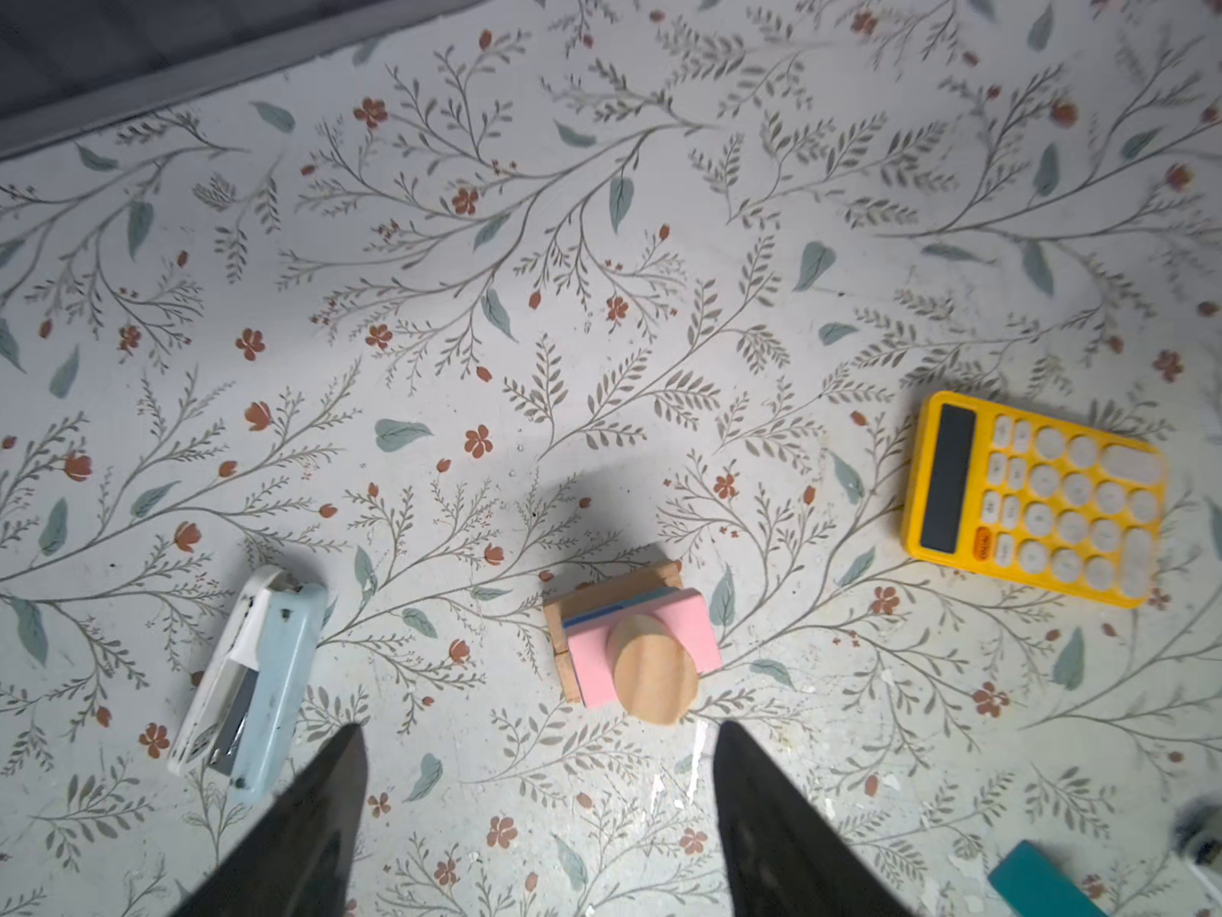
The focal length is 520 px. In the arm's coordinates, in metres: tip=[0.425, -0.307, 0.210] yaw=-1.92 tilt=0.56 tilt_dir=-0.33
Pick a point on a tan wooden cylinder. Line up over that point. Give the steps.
Tan wooden cylinder: pixel (653, 671)
Going straight down, the gripper lands at: (536, 593)
Error right in the image ≈ 0.043 m
Error up in the image ≈ -0.012 m
Image right, in the arm's axes = (cos(yaw), sin(yaw)) = (cos(-1.92), sin(-1.92)) = (-0.342, -0.940)
Image up, in the arm's axes = (-sin(yaw), cos(yaw)) = (0.940, -0.342)
Move = error right × image right + error up × image up = 0.043 × (-0.342, -0.940) + (-0.012) × (0.940, -0.342) = (-0.026, -0.036) m
New position = tip + move = (0.425, -0.307) + (-0.026, -0.036) = (0.399, -0.343) m
Length of the move = √((-0.026)² + (-0.036)²) = 0.044 m
Already lined up (within 0.02 m)? 0.044 ≥ 0.02, so no
